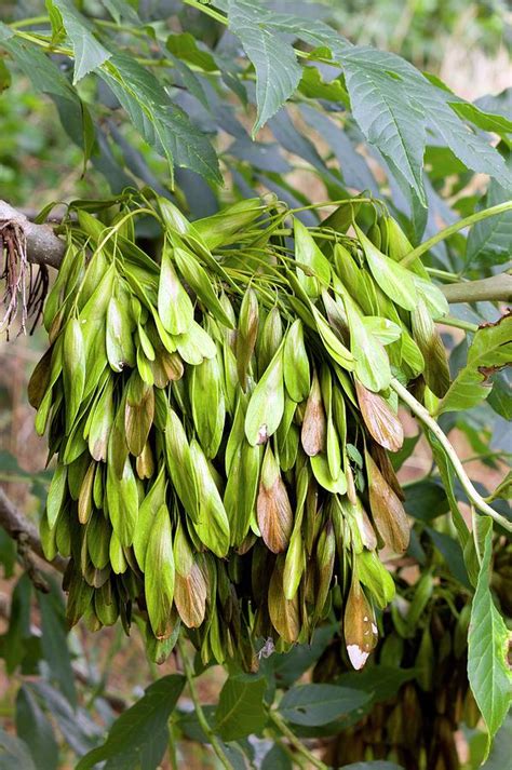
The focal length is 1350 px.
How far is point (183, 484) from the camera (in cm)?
35.9
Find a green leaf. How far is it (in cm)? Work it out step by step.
Location: (388, 110)
Opposite edges: (362, 46), (426, 204)
Size in the image = sqrt((426 - 362)^2 + (204 - 46)^2) = 170 px
True size: about 4.8 cm
Distance from the camera = focal length * true size / size in the image = 1350 * 4.8 / 170 = 38.1 cm
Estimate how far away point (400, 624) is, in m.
0.53
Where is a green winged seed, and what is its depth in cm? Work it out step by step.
Location: (160, 575)
Opposite edges: (159, 638), (161, 505)
Size in the image = sqrt((161 - 159)^2 + (638 - 505)^2) = 133 px
True size: about 3.5 cm
Distance from the camera = focal length * true size / size in the image = 1350 * 3.5 / 133 = 35.5 cm
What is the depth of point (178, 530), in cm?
36.3
